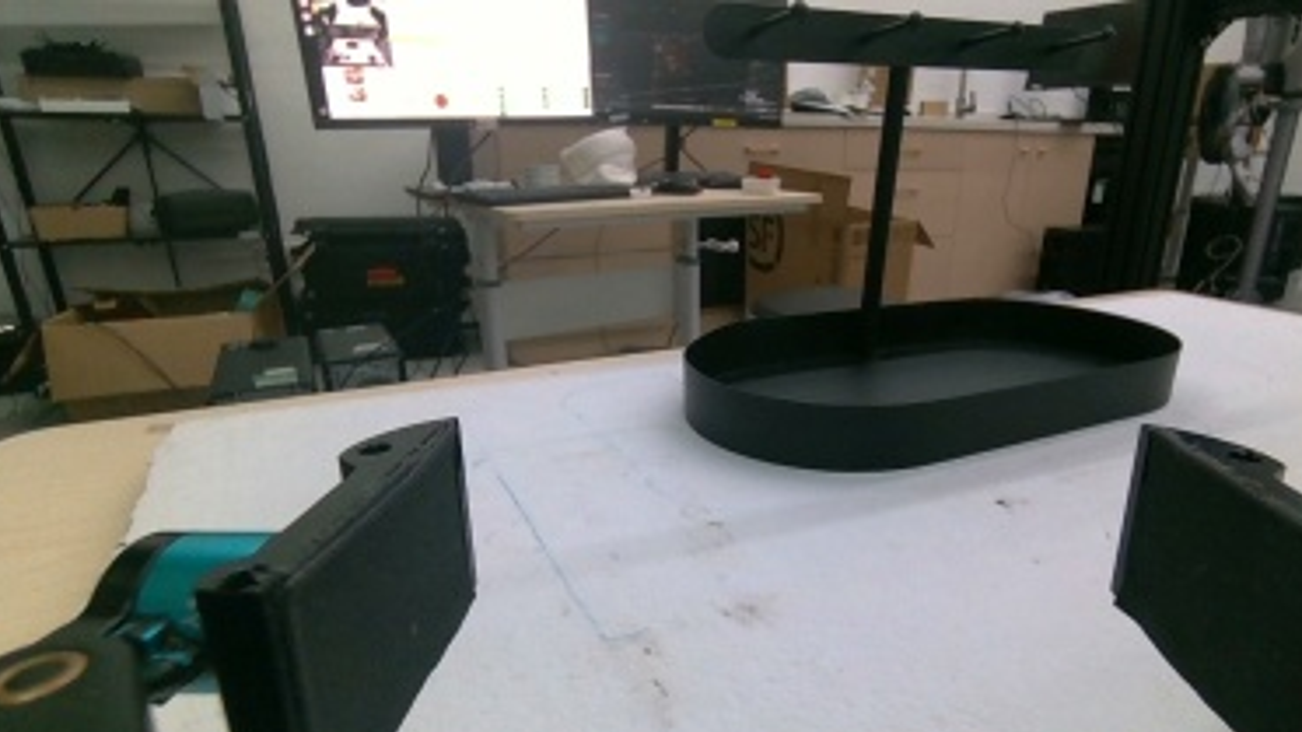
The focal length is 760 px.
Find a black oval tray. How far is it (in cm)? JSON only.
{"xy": [922, 429], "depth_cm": 32.3}
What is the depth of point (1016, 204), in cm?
310.3
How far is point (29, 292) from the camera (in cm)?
236.8
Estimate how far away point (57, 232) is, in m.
2.219
